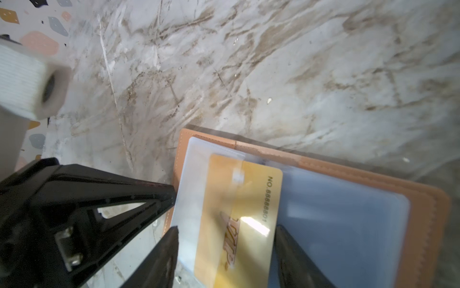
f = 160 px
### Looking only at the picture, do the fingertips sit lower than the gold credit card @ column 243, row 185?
Yes.

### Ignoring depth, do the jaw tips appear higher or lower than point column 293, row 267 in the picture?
Higher.

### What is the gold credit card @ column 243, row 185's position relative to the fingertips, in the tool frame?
Right 1.0 cm, then up 1.9 cm, then forward 1.9 cm.

